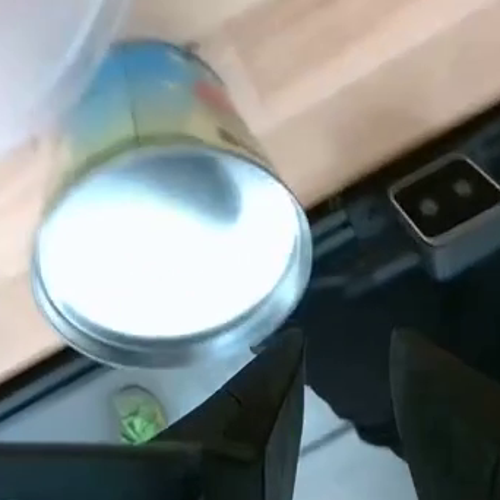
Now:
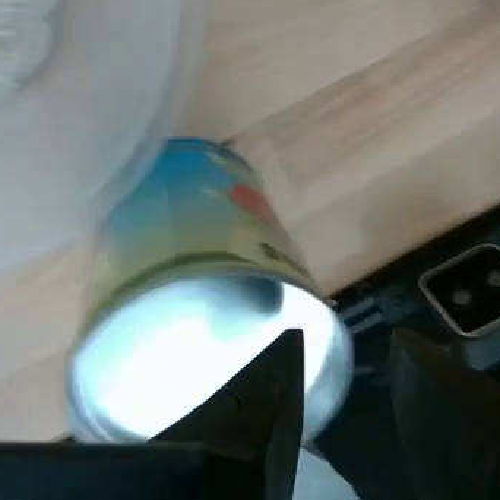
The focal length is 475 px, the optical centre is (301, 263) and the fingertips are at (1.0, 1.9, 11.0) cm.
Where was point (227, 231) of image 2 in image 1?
[186, 117]
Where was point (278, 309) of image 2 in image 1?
[237, 198]
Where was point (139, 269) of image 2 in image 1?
[98, 148]
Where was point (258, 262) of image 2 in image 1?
[216, 143]
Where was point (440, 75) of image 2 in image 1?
out of view
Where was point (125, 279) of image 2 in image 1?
[83, 159]
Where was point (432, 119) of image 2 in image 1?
[399, 23]
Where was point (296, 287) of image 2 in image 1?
[253, 167]
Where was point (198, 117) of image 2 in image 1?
[156, 17]
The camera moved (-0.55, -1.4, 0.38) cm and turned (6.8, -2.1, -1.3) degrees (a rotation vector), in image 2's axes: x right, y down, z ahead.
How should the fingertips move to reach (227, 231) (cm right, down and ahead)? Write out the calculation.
In image 1: (186, 117)
Lens distortion: small
Corrected for the turn = (186, 117) rotated by (-6.8, 2.1, 1.3) degrees = (210, 175)
Shift in y = 175 − 231 = -56 px
Pixels from centre = 175 − 263 = -88 px
Depth = (focal length × move down − pixels from centre × move ahead) / shift = (475 × (-1.4) − (-88) × 0.38) / (-56) = (-665 − (-33.44)) / (-56) = -631.56 / (-56) = 11.3 cm
Right of the camera = (x − centre x) × depth / focal length = (227 − 301) × 11.3 / 475 = -1.8 cm
Down from the camera = (y − centre y) × depth / focal length = (231 − 263) × 11.3 / 475 = -0.8 cm
From the fingertips = (right, down, depth) − fingertips = (-1.8, -0.8, 11.3) − (1.0, 1.9, 11.0) = (-2.8, -2.7, 0.3) cm
If I closed now, would that point be between the fingertips? no
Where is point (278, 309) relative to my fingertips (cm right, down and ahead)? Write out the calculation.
In image 1: (237, 198)
Lens distortion: small
Corrected for the turn = (237, 198) rotated by (-6.8, 2.1, 1.3) degrees = (256, 254)
Shift in y = 254 − 309 = -55 px
Pixels from centre = 254 − 263 = -9 px
Depth = (focal length × move down − pixels from centre × move ahead) / shift = (475 × (-1.4) − (-9) × 0.38) / (-55) = (-665 − (-3.42)) / (-55) = -661.58 / (-55) = 12.0 cm
Right of the camera = (x − centre x) × depth / focal length = (278 − 301) × 12.0 / 475 = -0.6 cm
Down from the camera = (y − centre y) × depth / focal length = (309 − 263) × 12.0 / 475 = 1.2 cm
From the fingertips = (right, down, depth) − fingertips = (-0.6, 1.2, 12.0) − (1.0, 1.9, 11.0) = (-1.6, -0.7, 1.0) cm
If I closed now, would that point be between the fingertips? maybe
